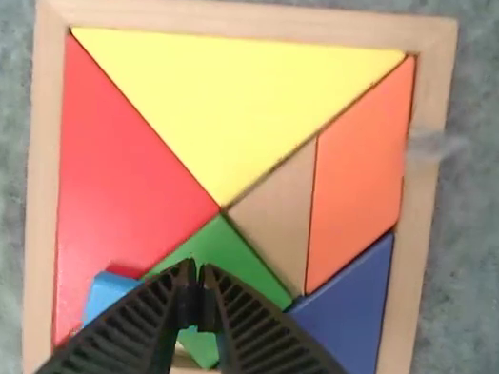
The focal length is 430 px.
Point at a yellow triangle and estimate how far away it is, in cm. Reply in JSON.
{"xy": [230, 103], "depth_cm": 13.8}
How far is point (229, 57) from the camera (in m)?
0.137
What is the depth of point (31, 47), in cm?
14.3
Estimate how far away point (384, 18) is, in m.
0.133
